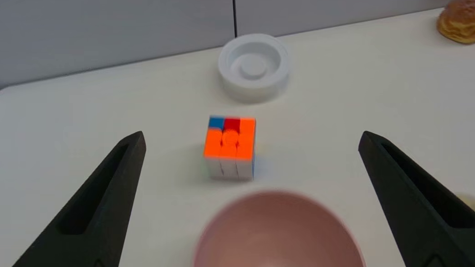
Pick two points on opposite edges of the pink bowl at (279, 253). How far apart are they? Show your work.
Physical size ≈ 14.4 cm
Edge pixels: (195, 250), (359, 248)
Size in the image = √((359 - 195)² + (250 - 248)²) = 164 px
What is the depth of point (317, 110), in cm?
41.8
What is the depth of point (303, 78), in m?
0.449
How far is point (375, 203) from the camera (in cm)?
34.6
